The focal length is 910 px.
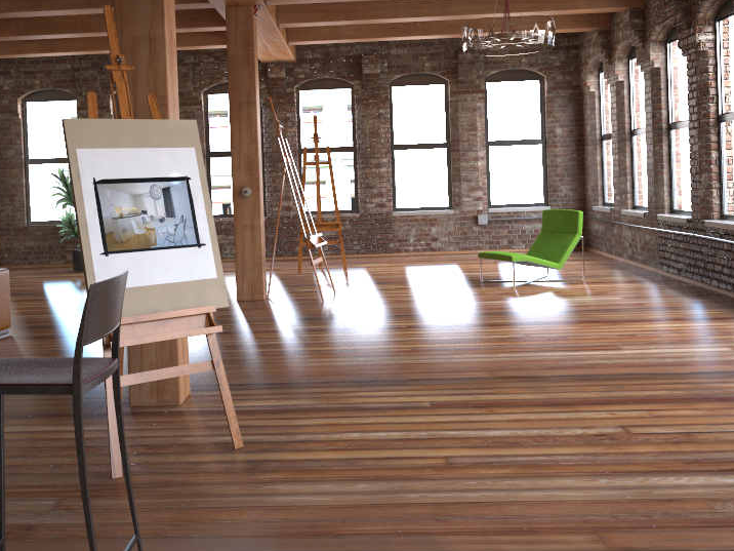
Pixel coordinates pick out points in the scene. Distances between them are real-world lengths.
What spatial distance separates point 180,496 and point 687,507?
1.92 metres

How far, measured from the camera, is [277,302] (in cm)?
934

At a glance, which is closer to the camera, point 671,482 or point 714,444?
point 671,482

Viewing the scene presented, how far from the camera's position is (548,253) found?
34.0ft

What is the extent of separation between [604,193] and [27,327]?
28.8ft

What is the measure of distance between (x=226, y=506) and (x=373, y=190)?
10897 millimetres

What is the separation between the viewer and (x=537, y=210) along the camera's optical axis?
562 inches

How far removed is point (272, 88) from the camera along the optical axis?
45.7ft

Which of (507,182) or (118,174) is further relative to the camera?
(507,182)

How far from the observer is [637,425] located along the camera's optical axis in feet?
14.9

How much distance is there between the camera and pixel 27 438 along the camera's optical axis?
4.55m

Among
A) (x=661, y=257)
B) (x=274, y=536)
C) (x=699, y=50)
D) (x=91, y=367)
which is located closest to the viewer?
(x=91, y=367)

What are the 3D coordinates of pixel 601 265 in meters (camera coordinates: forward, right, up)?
(11.94, 3.01, 0.14)

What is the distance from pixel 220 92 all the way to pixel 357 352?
8.68m

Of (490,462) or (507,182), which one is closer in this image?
(490,462)

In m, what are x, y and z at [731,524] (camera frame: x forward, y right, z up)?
(3.30, 1.25, -0.85)

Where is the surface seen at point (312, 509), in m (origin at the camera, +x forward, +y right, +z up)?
(3.51, -0.21, -0.88)

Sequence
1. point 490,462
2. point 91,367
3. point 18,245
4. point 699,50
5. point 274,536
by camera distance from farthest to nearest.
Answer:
point 18,245, point 699,50, point 490,462, point 274,536, point 91,367

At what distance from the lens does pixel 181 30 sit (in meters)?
10.8

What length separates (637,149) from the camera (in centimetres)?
1197

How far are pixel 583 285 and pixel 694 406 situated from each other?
5121mm

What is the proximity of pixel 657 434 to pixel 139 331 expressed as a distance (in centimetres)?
244

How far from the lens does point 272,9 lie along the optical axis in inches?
398
